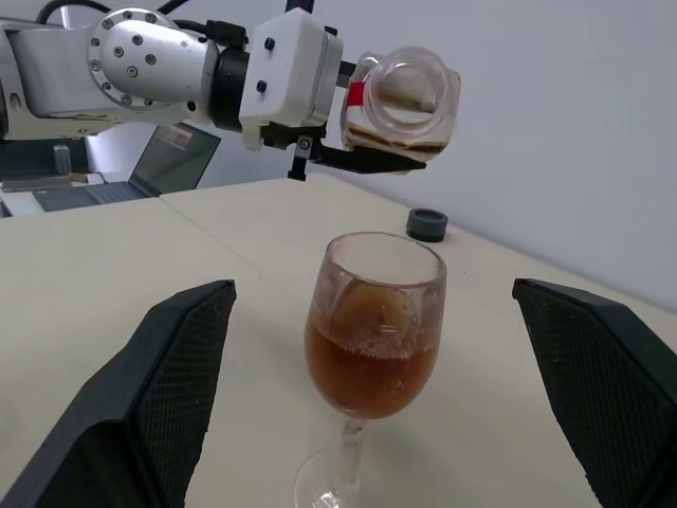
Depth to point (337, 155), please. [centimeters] I'd estimate 23.4 cm.
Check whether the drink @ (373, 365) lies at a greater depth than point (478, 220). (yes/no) No
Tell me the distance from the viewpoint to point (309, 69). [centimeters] 19.9 cm.
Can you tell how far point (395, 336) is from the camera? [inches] About 7.1 in from the camera.
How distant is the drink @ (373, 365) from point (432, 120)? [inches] It comes to 4.4 in.
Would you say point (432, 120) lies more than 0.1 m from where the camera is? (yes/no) Yes
